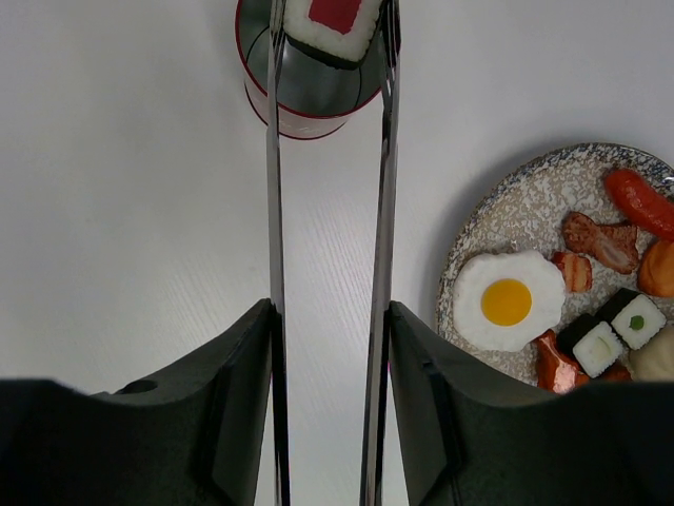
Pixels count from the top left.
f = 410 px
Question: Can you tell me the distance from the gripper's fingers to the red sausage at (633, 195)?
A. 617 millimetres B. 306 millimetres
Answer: B

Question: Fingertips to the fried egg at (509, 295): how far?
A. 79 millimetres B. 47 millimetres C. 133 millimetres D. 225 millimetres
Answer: D

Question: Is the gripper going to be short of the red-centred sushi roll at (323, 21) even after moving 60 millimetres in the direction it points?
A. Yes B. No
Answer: A

